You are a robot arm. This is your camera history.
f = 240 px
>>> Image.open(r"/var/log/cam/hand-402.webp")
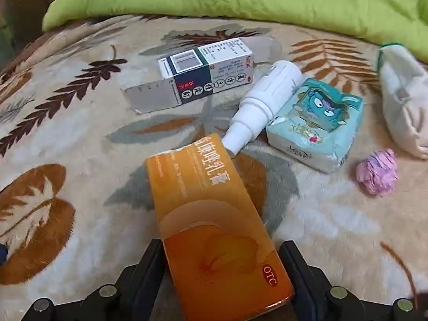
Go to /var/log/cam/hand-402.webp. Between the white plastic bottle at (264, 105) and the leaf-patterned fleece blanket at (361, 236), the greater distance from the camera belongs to the white plastic bottle.
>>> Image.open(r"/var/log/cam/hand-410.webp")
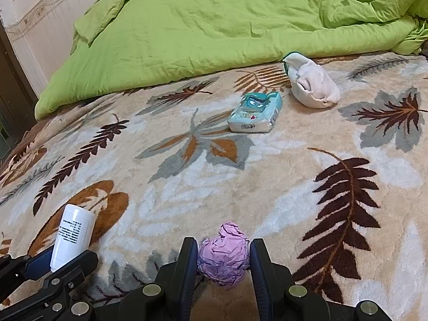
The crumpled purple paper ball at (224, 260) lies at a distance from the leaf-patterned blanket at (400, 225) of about 132 mm.
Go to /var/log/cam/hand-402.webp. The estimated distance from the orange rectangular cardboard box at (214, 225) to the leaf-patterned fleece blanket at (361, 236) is 86 mm.
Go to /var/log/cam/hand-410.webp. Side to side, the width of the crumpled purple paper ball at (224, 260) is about 30 mm.
